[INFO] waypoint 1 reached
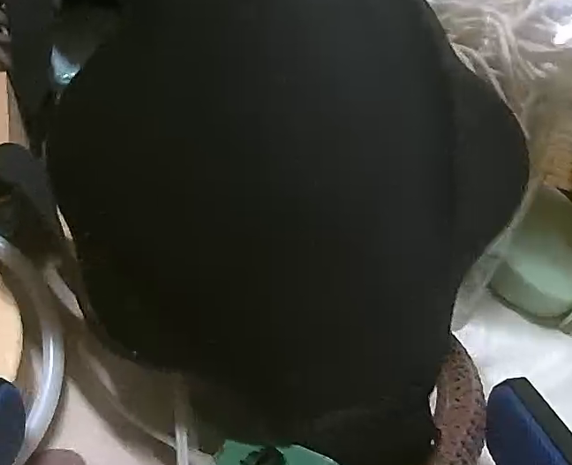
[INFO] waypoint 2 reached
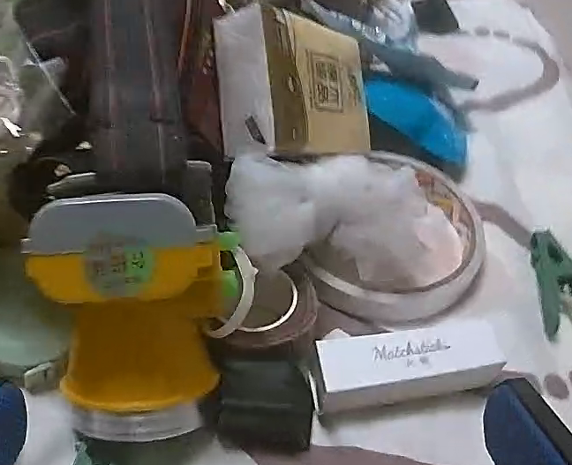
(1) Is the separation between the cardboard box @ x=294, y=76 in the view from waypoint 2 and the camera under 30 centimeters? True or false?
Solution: true
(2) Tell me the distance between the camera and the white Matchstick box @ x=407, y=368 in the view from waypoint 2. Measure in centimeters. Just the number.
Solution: 16.3
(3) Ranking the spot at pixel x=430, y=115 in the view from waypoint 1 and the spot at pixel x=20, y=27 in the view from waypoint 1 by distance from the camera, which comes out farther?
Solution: spot at pixel x=20, y=27 in the view from waypoint 1
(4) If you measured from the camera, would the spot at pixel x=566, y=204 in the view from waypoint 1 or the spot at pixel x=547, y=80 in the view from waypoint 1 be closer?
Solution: spot at pixel x=547, y=80 in the view from waypoint 1
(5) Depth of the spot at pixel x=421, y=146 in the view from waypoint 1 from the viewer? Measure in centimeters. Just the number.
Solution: 9.8
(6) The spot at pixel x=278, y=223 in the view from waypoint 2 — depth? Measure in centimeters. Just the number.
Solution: 16.8
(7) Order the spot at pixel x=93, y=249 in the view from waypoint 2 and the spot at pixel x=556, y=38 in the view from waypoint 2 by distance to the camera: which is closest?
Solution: spot at pixel x=93, y=249 in the view from waypoint 2
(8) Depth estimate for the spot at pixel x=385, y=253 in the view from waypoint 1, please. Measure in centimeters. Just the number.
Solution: 9.6
